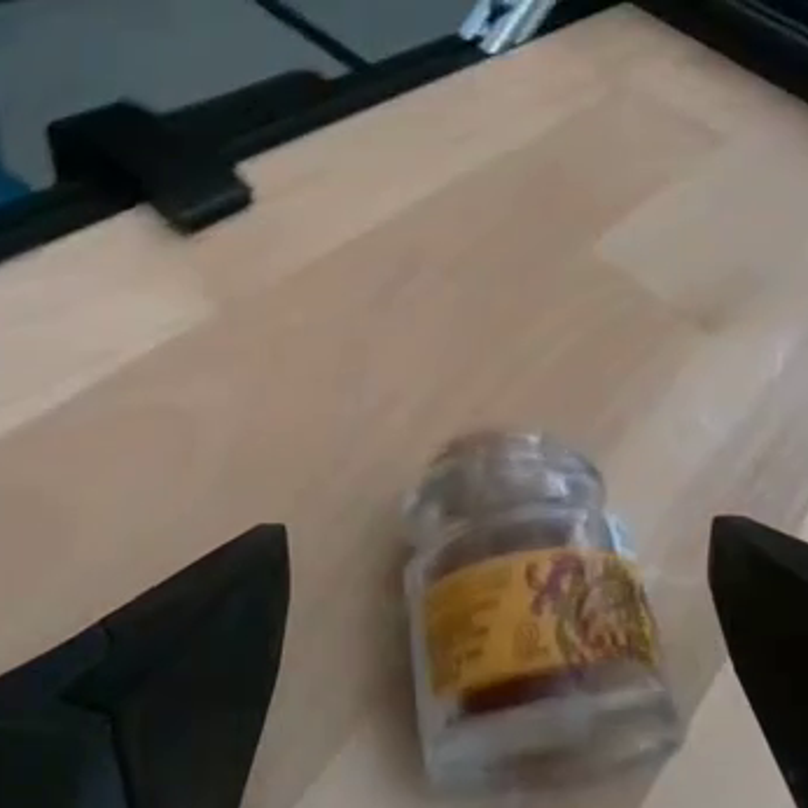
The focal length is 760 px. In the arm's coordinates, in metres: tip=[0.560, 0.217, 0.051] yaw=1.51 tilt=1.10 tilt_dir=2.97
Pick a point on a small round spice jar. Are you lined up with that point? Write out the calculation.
Small round spice jar: pixel (531, 594)
Where the gripper would land if lowered vertically: (467, 590)
Error right in the image ~ 0.009 m
Error up in the image ~ -0.002 m
Image right, in the arm's axes = (cos(yaw), sin(yaw)) = (cos(1.51), sin(1.51)) = (0.061, 0.998)
Image up, in the arm's axes = (-sin(yaw), cos(yaw)) = (-0.998, 0.061)
Move = error right * image right + error up * image up = 0.009 * (0.061, 0.998) + (-0.002) * (-0.998, 0.061) = (0.003, 0.009) m
Goal = tip + move = (0.560, 0.217) + (0.003, 0.009) = (0.563, 0.226) m
Length of the move = sqrt(0.003**2 + 0.009**2) = 0.009 m
Lined up (within 0.02 m)? 0.009 < 0.02, so yes
